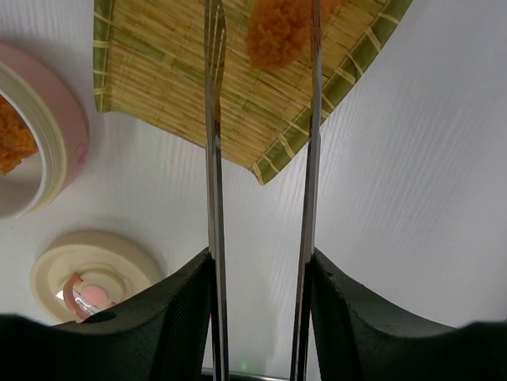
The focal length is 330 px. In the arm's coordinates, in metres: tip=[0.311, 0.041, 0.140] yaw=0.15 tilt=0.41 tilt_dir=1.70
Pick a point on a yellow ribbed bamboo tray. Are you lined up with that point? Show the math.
Yellow ribbed bamboo tray: at (147, 41)
Going straight down, the gripper lands at: (260, 171)
Gap right in the image ≈ -0.069 m
Gap up in the image ≈ 0.083 m
Image right, in the arm's axes = (cos(yaw), sin(yaw)) = (cos(0.15), sin(0.15)) = (0.989, 0.149)
Image up, in the arm's axes = (-sin(yaw), cos(yaw)) = (-0.149, 0.989)
Move = gap right * image right + gap up * image up = -0.069 * (0.989, 0.149) + 0.083 * (-0.149, 0.989) = (-0.081, 0.072) m
New position = tip + move = (0.311, 0.041) + (-0.081, 0.072) = (0.230, 0.113) m
Distance to move = sqrt((-0.081)^2 + 0.072^2) = 0.108 m
Lined up (within 0.02 m)? 0.108 >= 0.02, so no
